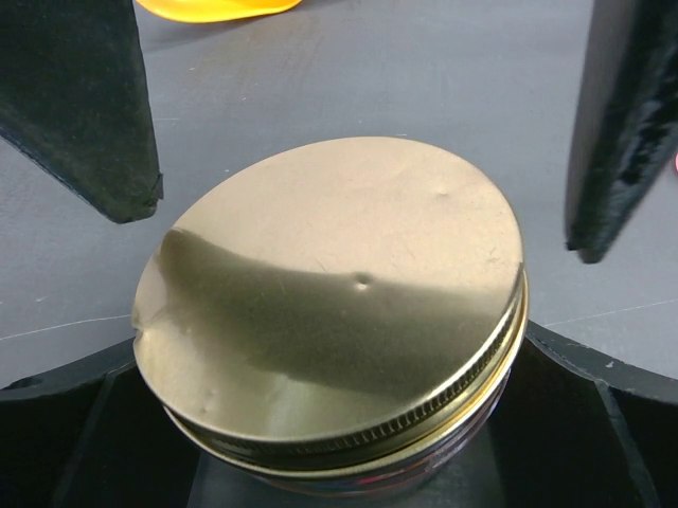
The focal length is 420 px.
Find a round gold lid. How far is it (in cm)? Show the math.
Location: (340, 283)
Edges: (136, 297), (519, 288)
Size in pixels = √((519 − 136)² + (297 − 288)²) = 383 px
True size ≈ 7.8 cm
Distance = focal length × true size ÷ size in pixels = 420 × 7.8 ÷ 383 = 8.6 cm
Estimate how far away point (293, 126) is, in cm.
22.1
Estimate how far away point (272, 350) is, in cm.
7.4
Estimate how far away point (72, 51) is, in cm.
8.0
